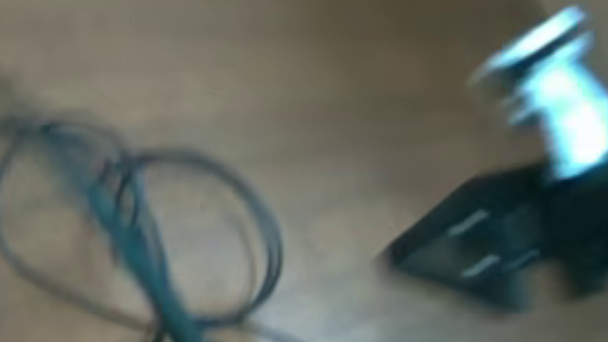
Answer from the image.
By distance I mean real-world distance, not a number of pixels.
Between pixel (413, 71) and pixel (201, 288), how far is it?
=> 37.4cm.
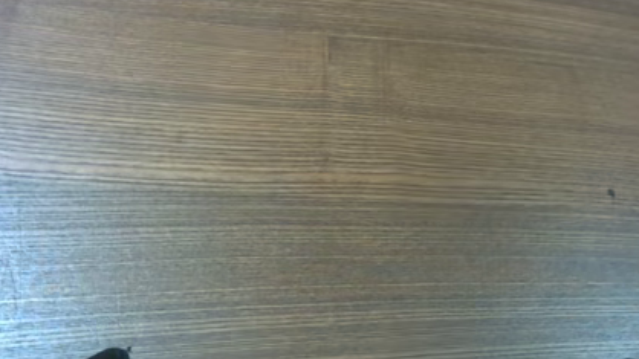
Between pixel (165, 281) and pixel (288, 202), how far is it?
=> 7.0cm.
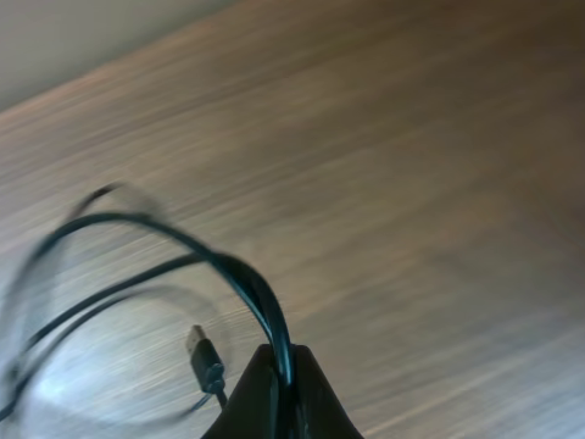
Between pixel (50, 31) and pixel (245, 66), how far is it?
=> 22.3cm.
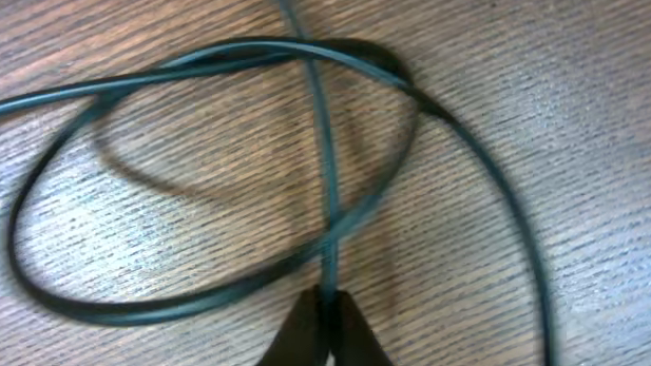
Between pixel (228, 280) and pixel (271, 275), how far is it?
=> 1.2cm.
